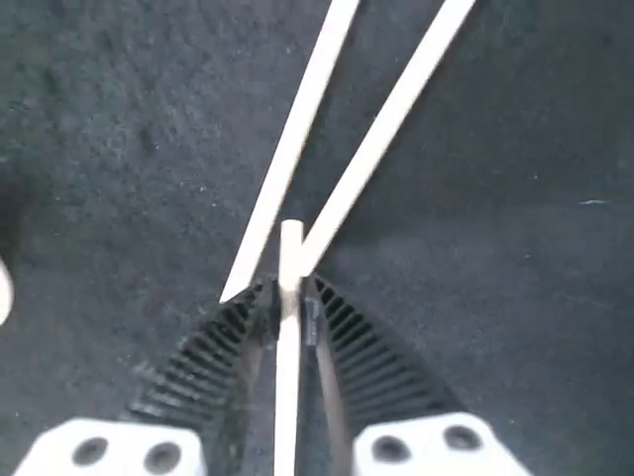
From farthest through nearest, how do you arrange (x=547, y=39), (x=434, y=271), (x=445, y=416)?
1. (x=434, y=271)
2. (x=547, y=39)
3. (x=445, y=416)

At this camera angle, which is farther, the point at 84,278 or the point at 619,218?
the point at 84,278

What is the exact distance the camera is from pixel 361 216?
0.138 meters

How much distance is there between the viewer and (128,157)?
14.1 cm

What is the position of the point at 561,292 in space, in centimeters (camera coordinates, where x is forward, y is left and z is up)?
(13.3, -7.3, -1.8)

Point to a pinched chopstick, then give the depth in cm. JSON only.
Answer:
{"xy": [289, 260], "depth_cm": 13.1}

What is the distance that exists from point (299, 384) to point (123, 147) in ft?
0.318

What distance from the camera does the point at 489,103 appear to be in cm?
12.1

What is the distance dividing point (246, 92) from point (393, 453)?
101mm

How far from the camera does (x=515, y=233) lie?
0.130 metres

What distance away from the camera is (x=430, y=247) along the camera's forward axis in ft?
0.449

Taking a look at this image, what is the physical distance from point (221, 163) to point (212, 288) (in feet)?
0.138

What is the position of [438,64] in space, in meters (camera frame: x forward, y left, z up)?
(0.122, -0.034, 0.045)

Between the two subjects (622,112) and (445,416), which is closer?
(445,416)

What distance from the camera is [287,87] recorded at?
0.421ft

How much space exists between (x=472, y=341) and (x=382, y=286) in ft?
0.111

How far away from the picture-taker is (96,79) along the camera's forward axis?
0.445ft

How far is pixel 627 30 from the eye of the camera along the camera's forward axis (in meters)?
0.111
